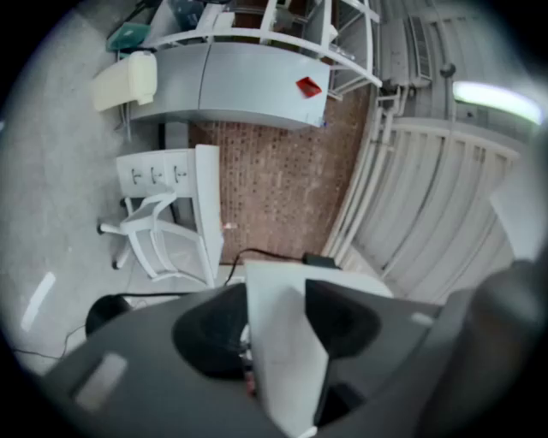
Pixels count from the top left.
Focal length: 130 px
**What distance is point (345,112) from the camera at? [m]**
1.196 m

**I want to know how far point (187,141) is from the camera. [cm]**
110.1 cm

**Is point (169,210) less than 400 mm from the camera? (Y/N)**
N

